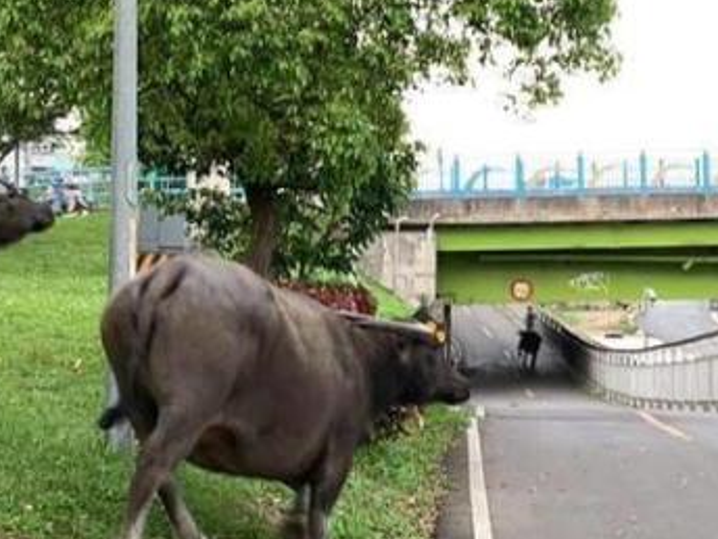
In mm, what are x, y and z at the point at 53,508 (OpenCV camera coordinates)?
(-1551, 1213, 7950)

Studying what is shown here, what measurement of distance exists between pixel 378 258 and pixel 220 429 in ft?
94.6

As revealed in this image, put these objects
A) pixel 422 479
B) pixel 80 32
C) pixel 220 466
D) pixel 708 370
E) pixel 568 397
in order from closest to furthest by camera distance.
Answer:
pixel 220 466
pixel 422 479
pixel 80 32
pixel 708 370
pixel 568 397

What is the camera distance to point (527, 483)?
13758 mm

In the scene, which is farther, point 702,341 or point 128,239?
point 702,341

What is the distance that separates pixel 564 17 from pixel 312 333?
9.30 meters

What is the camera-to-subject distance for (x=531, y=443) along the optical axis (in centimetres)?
1751

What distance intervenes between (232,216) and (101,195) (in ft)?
115

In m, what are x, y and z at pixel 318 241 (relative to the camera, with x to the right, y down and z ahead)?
(-0.47, -0.32, 17.95)

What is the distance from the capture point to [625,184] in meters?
34.6

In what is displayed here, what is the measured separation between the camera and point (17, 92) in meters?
16.9

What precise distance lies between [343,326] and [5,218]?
8.91 feet

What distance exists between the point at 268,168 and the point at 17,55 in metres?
2.88

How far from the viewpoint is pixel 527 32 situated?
15858 mm

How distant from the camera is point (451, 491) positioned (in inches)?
521

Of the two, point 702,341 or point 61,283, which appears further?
point 702,341

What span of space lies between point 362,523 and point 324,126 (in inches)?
245

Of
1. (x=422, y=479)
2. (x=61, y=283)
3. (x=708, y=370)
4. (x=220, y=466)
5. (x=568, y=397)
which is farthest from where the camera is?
(x=568, y=397)

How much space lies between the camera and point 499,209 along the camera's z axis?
114 feet

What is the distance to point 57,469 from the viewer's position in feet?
29.4

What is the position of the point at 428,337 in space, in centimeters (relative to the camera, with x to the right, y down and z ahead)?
(38, 37, 852)

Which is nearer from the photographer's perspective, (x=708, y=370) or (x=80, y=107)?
(x=80, y=107)

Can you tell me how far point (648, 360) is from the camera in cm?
3988
